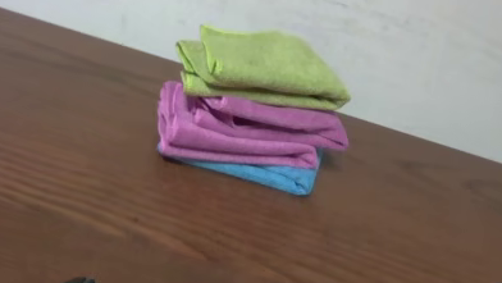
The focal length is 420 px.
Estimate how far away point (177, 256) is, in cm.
30.6
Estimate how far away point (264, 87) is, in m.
0.382
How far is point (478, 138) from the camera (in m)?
0.656
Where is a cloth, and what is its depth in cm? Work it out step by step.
Position in the image: (261, 65)
Endpoints: (181, 60), (335, 73)
Span in pixels = √((335 - 181)² + (73 - 60)²) = 155 px
True span ≈ 15.2 cm
Distance from the camera = focal length × true span / span in pixels = 420 × 15.2 / 155 = 41.2 cm
